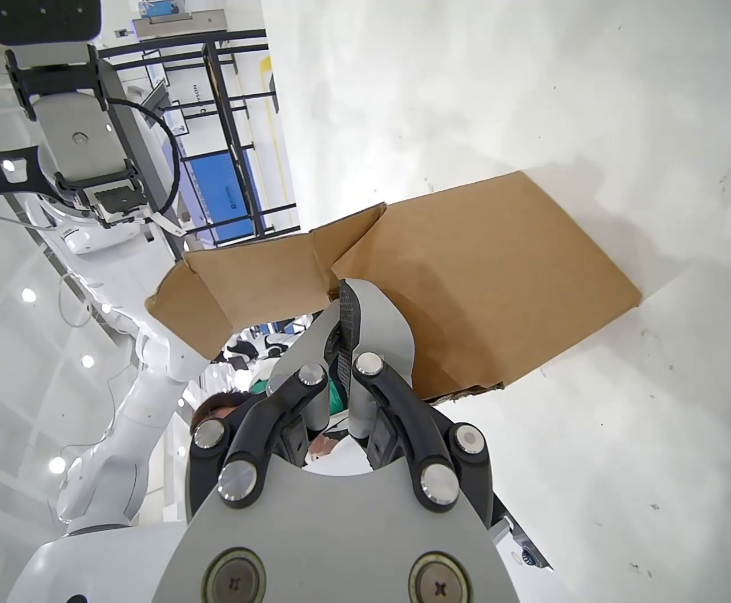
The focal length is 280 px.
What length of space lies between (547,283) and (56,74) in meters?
0.285

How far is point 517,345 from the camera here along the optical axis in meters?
0.091

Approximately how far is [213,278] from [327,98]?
26.6 centimetres

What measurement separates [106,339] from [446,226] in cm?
642.8

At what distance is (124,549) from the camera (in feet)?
1.074

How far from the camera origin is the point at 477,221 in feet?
0.370

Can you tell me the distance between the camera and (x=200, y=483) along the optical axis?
63 mm

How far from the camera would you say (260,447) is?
0.208ft

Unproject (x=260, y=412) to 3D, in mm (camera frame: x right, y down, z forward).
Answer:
(-21, 30, 73)

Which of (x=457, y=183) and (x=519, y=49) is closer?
(x=519, y=49)

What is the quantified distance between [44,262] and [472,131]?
19.762ft

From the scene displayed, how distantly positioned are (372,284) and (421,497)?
7.4 cm

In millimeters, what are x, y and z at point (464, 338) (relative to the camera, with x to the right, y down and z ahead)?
(44, 14, 95)

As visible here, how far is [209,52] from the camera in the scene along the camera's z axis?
3.166ft

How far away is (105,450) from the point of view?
1.546ft

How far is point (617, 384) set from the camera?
119 mm

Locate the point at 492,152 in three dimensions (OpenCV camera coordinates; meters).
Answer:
(0.084, -0.081, 0.142)

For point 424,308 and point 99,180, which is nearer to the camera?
point 424,308

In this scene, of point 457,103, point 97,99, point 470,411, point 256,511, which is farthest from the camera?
point 470,411

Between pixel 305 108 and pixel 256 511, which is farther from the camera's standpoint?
pixel 305 108

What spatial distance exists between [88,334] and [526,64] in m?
6.237

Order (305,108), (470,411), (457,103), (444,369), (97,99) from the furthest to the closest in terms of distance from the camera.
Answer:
(305,108)
(470,411)
(97,99)
(457,103)
(444,369)

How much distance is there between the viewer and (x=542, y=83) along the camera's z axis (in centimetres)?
10.6
